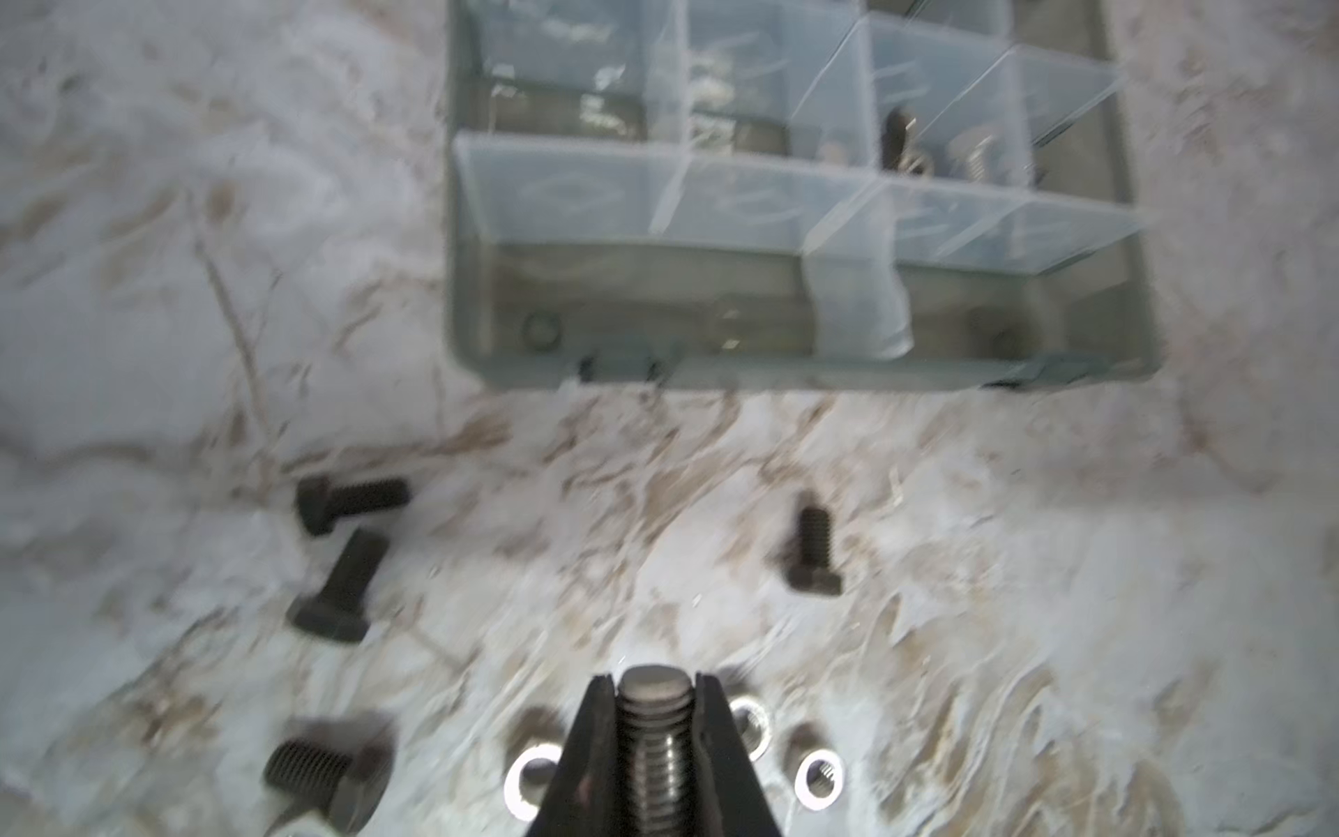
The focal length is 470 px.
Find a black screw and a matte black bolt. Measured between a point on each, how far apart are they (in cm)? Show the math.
Black screw: at (323, 503), depth: about 15.5 cm
Matte black bolt: at (332, 780), depth: about 14.7 cm
Offset in the image plane: about 8.0 cm
Depth offset = 15.5 - 14.7 = 0.8 cm
Distance = sqrt(offset in the image plane^2 + depth offset^2) = sqrt(8.0^2 + 0.8^2) = 8.0 cm
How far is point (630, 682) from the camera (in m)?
0.085
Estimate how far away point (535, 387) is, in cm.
18.9
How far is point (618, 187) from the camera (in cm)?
16.5
